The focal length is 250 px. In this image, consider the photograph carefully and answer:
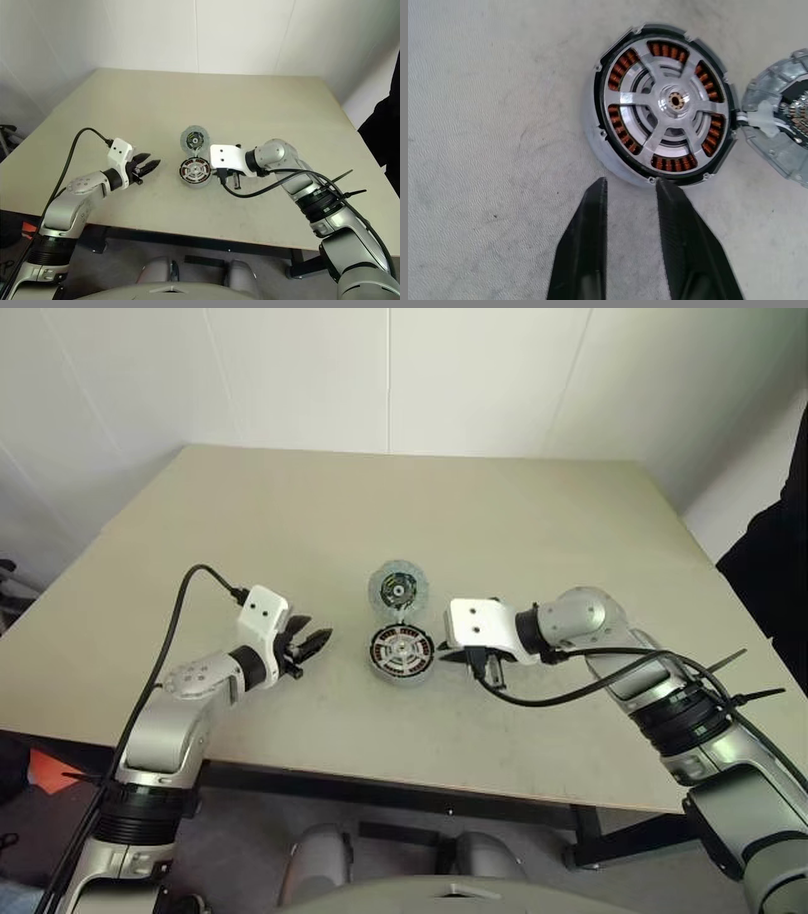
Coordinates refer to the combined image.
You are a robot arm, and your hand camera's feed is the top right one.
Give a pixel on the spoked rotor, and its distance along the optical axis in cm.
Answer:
(670, 103), 13.1 cm

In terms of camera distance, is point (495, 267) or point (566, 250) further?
point (495, 267)

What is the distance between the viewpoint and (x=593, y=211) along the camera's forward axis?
75mm

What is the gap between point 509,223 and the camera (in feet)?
0.389

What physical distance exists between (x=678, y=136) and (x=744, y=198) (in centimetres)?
7.5

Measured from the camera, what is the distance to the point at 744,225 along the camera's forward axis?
0.534 ft

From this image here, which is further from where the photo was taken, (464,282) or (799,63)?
(799,63)

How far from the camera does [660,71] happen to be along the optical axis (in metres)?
0.135

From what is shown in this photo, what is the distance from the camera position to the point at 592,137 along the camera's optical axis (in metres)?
0.126

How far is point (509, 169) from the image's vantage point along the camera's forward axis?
124mm

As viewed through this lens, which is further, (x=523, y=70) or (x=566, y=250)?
(x=523, y=70)

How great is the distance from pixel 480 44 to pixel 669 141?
0.369 feet

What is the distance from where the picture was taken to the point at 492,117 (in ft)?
0.412

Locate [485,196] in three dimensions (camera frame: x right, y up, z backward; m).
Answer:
(-0.057, -0.023, -0.118)

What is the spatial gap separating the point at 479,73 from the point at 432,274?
0.096 m

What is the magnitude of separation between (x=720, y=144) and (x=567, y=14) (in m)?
0.119

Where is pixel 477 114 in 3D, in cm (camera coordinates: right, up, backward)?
(-6.4, 1.7, -12.3)

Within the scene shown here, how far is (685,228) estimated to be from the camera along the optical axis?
0.231ft
